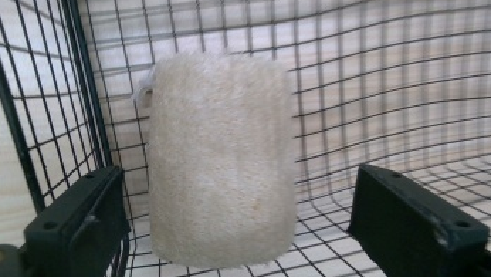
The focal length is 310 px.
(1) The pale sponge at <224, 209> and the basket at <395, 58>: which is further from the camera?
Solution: the basket
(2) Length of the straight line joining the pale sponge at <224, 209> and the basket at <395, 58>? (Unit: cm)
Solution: 14.5 cm
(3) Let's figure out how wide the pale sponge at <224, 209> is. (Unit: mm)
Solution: 53 mm
